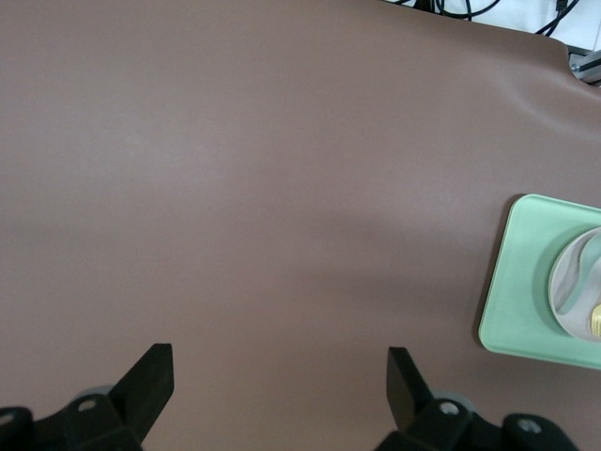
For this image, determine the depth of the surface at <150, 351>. 14.1 centimetres
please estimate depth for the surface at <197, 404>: 56.9 centimetres
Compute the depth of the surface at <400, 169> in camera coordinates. 56.0 centimetres
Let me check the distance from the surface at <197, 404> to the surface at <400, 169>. 48.4 centimetres
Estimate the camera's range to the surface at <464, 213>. 57.8 centimetres
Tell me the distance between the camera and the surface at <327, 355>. 58.1 centimetres
